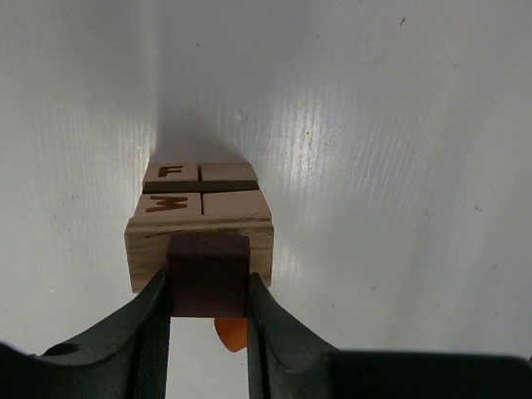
Does the dark brown block seen at (x=206, y=264) lie closer than 41 mm to the tips of the claw? (yes/no)
yes

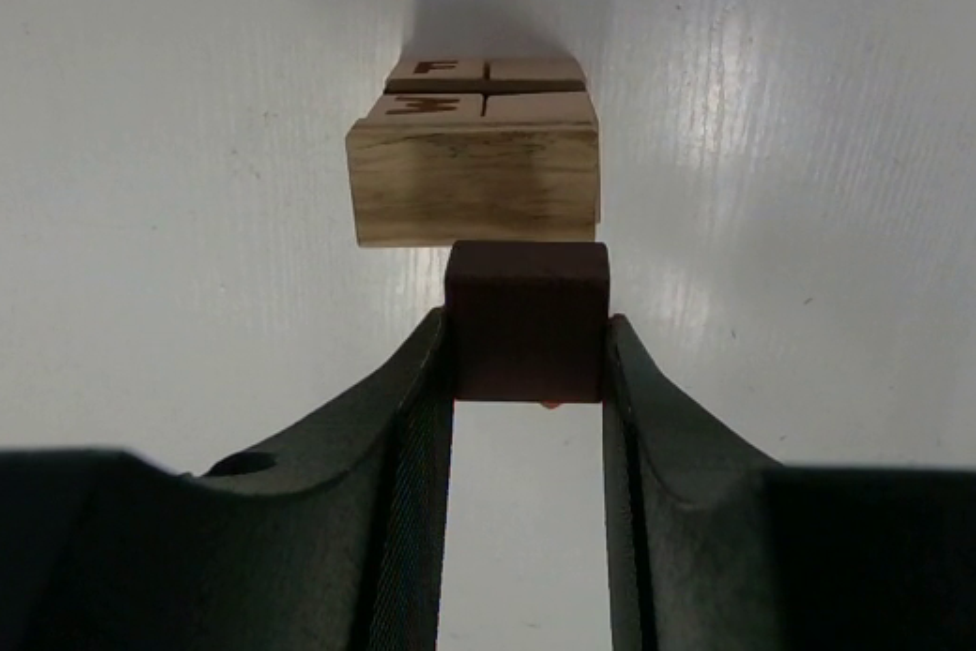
Does the dark brown block seen at (x=530, y=304) lie closer than 37 mm to the tips of the claw? (yes/no)
yes

